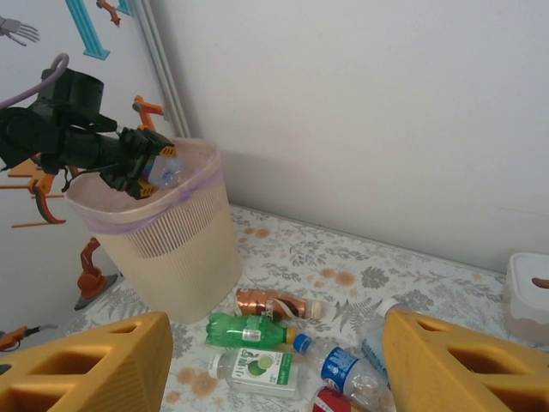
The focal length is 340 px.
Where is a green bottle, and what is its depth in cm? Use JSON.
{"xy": [227, 330], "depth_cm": 59.4}
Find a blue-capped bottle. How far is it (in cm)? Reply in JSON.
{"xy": [352, 375], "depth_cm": 49.5}
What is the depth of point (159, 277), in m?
0.607
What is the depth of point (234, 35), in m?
0.758
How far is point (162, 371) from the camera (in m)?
0.089
